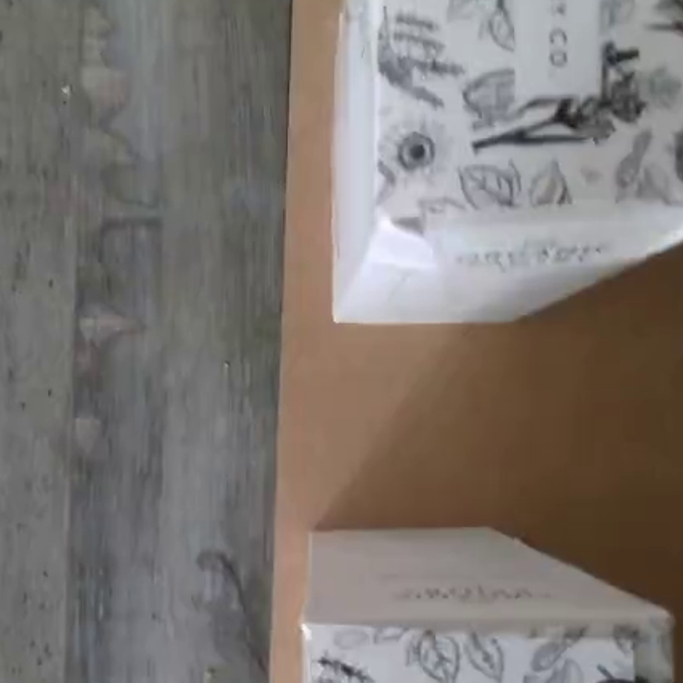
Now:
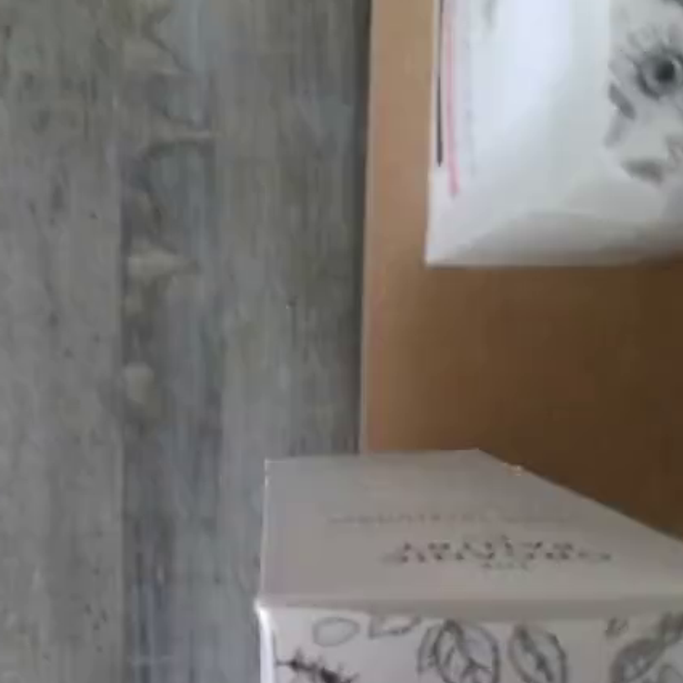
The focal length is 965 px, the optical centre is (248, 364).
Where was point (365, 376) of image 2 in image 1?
[279, 422]
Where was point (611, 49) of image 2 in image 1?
[380, 135]
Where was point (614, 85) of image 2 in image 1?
[381, 161]
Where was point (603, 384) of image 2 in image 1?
[486, 431]
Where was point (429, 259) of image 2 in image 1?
[335, 315]
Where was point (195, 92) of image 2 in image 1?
[143, 177]
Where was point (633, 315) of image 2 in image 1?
[511, 371]
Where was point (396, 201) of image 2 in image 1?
[306, 270]
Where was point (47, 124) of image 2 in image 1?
[11, 202]
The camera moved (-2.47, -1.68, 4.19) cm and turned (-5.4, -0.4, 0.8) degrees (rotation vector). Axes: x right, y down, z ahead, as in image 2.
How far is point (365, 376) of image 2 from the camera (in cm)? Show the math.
In image 1: (279, 422)
Lens distortion: small
With the camera's turn undone = (279, 422) rotated by (5.4, 0.4, -0.8) degrees = (286, 330)
Parallax in x = 286 - 365 = -79 px
Pixels from centre = 286 - 248 = 38 px
Depth = (focal length * move right - pixels from centre * move ahead) / parallax = (965 * (-2.47) - 38 * 4.19) / (-79) = (-2383.55 - 159.22) / (-79) = -2542.77 / (-79) = 32.2 cm
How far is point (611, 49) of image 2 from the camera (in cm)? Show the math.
In image 1: (380, 135)
Lens distortion: small
With the camera's turn undone = (380, 135) rotated by (5.4, 0.4, -0.8) degrees = (387, 34)
Parallax in x = 387 - 611 = -224 px
Pixels from centre = 387 - 248 = 139 px
Depth = (focal length * move right - pixels from centre * move ahead) / parallax = (965 * (-2.47) - 139 * 4.19) / (-224) = (-2383.55 - 582.41) / (-224) = -2965.96 / (-224) = 13.2 cm
